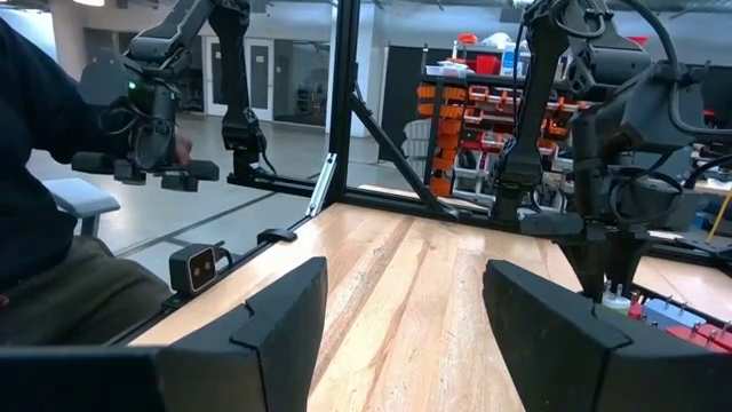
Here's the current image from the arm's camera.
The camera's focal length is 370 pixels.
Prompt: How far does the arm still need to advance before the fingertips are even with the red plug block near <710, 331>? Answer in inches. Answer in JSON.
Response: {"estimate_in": 7.5}

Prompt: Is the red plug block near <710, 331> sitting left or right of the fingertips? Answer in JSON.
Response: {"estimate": "right"}

